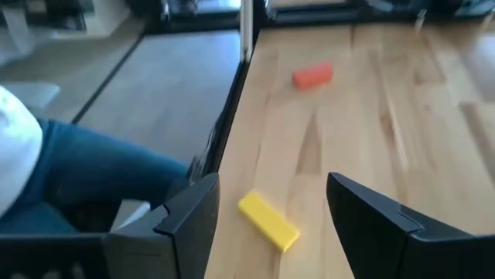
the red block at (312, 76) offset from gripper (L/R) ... right 0.086 metres
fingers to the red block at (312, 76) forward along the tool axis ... 0.328 metres
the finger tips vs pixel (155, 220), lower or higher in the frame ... higher
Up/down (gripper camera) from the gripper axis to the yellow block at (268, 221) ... down
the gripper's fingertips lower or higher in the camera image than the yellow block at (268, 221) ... higher
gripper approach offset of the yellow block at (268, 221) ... 0.122 metres
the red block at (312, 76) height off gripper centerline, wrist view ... up 0.010 metres
